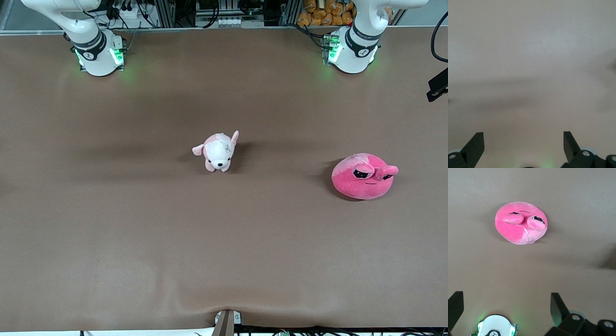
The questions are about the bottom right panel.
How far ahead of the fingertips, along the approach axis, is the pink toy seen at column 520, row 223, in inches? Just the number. 12.0
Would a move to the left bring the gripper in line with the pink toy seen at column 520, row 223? No
